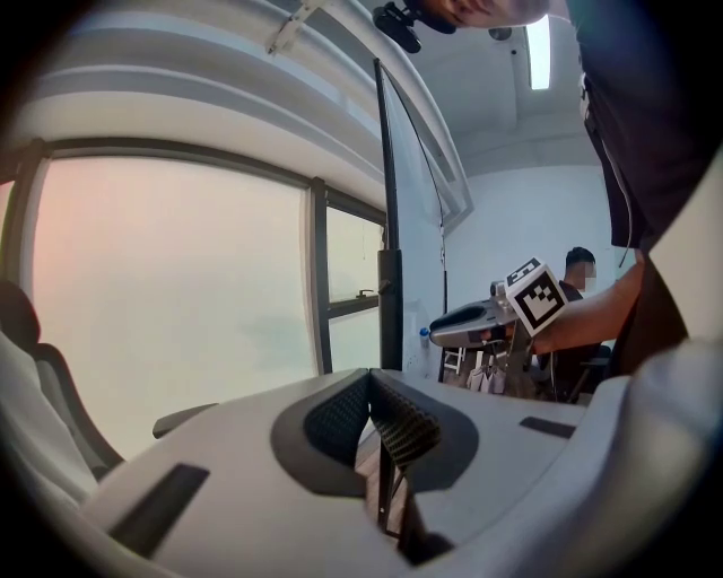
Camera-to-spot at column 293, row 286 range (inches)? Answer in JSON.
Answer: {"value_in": 40.5}
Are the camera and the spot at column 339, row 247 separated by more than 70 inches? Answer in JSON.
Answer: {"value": false}
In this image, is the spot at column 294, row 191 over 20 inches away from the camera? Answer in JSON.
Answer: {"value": true}
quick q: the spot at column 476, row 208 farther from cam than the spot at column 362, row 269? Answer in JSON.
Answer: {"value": true}
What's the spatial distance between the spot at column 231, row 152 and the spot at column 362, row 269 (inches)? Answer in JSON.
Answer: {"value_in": 47.6}
